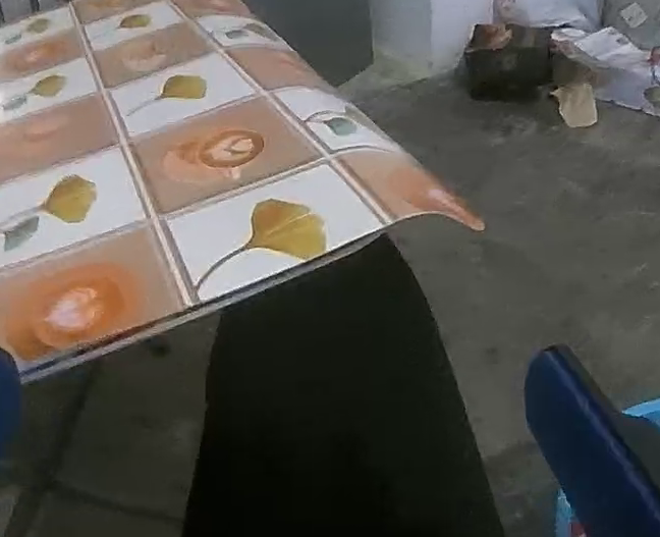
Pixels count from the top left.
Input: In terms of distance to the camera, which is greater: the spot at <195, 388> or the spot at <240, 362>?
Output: The spot at <195, 388> sits farther back.
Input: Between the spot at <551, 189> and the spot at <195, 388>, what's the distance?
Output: Estimated: 0.658 m.
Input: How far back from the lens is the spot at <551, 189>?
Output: About 1.016 m from the camera.
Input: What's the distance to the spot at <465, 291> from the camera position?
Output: I'd say 0.850 m.
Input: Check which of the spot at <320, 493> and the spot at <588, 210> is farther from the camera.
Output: The spot at <588, 210> lies farther out.
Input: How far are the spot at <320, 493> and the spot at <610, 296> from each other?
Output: About 0.711 m.
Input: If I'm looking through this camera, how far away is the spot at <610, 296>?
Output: It's roughly 0.814 m from the lens.
